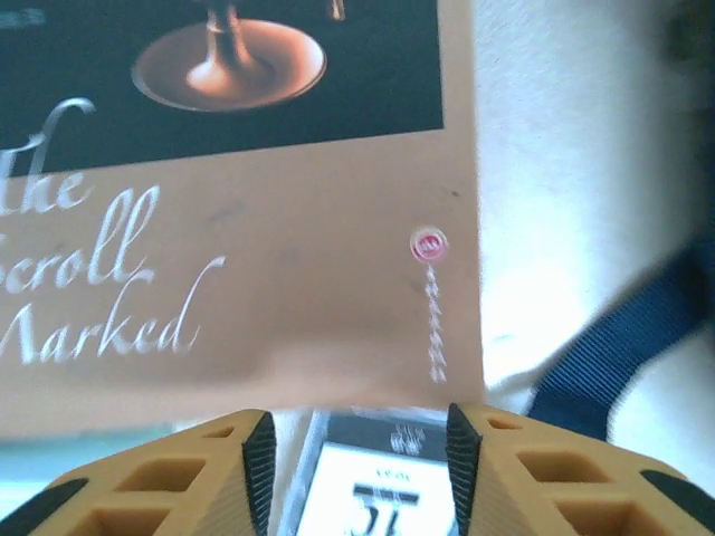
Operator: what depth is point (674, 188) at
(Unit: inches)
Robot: About 5 inches from the camera.
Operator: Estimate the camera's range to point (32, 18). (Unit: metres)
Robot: Point (32, 18) sits about 0.09 metres away.
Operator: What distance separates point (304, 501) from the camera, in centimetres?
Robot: It's about 13 centimetres away.
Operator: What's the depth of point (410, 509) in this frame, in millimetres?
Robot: Close to 133 millimetres.
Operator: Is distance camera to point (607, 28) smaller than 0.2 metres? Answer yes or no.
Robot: yes
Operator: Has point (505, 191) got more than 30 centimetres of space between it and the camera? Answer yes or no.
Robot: no
